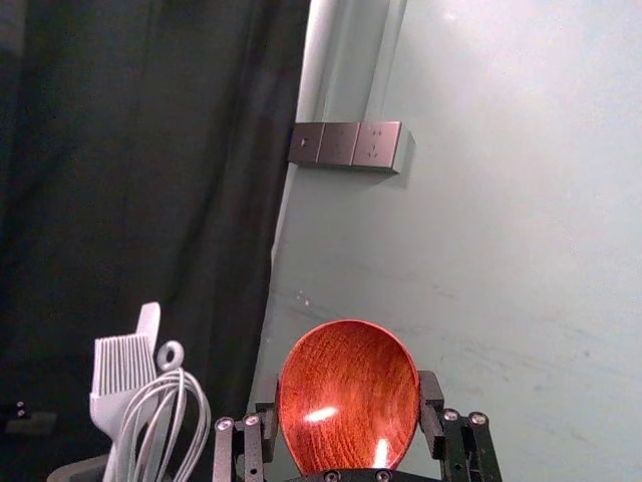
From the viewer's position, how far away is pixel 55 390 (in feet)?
2.113

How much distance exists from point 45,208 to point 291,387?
0.679 meters

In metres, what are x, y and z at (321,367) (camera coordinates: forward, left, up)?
(0.166, -0.001, -0.053)

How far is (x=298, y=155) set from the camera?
840mm

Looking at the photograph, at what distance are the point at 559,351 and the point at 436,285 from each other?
0.202 metres

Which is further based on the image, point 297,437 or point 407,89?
point 407,89

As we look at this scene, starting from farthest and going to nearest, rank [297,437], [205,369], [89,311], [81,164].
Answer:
[205,369]
[89,311]
[81,164]
[297,437]

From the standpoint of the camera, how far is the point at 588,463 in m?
0.529

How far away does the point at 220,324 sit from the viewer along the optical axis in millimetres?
869

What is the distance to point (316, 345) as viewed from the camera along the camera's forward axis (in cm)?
16.6

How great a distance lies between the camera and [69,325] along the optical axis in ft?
2.349

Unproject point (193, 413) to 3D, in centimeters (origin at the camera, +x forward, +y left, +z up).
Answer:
(89.7, 29.0, -39.1)

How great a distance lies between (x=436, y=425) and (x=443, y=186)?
60.1 centimetres

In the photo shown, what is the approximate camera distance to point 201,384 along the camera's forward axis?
2.882 ft

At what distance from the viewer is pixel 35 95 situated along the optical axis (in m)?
0.613

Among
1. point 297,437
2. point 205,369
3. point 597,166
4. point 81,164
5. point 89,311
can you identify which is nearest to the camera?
point 297,437

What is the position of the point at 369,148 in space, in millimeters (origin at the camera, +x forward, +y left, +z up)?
(733, -92, 174)

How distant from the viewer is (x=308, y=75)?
2.938 ft

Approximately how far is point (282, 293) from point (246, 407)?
28.2cm

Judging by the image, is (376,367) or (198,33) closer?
(376,367)

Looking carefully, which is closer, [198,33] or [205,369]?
[198,33]

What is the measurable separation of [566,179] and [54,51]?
31.94 inches

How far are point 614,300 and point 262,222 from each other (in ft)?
2.084
